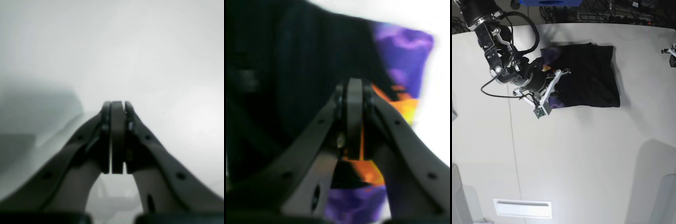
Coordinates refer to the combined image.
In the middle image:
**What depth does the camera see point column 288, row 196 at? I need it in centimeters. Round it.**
The depth is 5 centimeters.

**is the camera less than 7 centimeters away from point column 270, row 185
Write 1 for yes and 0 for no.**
1

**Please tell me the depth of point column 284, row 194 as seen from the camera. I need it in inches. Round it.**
Estimated at 2 inches.

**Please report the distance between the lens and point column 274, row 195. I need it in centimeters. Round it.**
5 centimeters from the camera.

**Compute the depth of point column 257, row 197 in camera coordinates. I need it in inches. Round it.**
Close to 2 inches.

